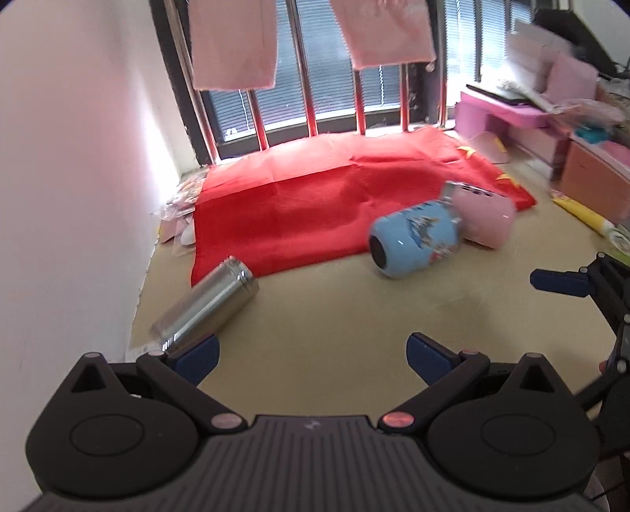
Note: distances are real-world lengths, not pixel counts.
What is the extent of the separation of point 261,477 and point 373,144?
0.663m

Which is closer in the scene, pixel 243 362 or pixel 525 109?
pixel 243 362

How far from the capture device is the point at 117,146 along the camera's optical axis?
1.382ft

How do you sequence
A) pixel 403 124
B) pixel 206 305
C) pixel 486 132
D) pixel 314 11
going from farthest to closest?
pixel 403 124, pixel 486 132, pixel 314 11, pixel 206 305

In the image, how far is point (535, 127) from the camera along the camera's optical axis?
0.491m

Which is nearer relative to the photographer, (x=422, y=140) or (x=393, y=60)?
(x=393, y=60)

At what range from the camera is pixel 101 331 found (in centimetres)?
31.0

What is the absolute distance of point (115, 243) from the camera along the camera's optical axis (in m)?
0.393

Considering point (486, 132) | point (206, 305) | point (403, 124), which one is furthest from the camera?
point (403, 124)

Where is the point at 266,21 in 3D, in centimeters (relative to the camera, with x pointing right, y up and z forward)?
(-8.8, 46.1, 41.3)

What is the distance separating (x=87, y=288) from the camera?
30.1cm

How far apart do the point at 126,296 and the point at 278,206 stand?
29.4 centimetres

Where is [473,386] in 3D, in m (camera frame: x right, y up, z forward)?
(0.050, -0.038, 0.076)

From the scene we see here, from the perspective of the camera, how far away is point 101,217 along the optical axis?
36.1cm

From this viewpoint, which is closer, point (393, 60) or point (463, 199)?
point (463, 199)

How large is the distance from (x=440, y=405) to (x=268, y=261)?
37.8cm

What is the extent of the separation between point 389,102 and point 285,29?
1.178 feet

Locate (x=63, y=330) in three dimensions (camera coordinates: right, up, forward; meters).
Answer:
(-0.281, -0.074, 0.236)

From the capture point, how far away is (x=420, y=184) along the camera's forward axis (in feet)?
1.657

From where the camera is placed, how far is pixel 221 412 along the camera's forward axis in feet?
0.209

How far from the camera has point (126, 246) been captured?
0.428 m

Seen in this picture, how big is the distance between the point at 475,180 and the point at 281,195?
0.383 meters

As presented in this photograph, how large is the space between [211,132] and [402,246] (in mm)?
550
